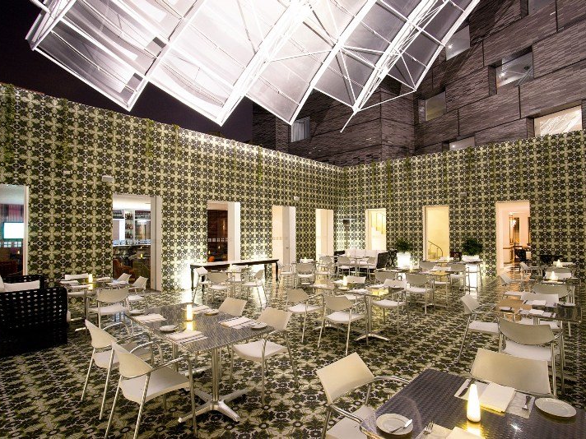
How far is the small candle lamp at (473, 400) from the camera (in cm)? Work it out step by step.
Endpoints: (473, 382), (473, 422)
Real size ≈ 20.2 cm
Size in pixels = 422 - 382 = 40 px
Focal length ≈ 310 px
Distance from the camera = focal length · real size / size in pixels = 310 · 20.2 / 40 = 156.6 cm
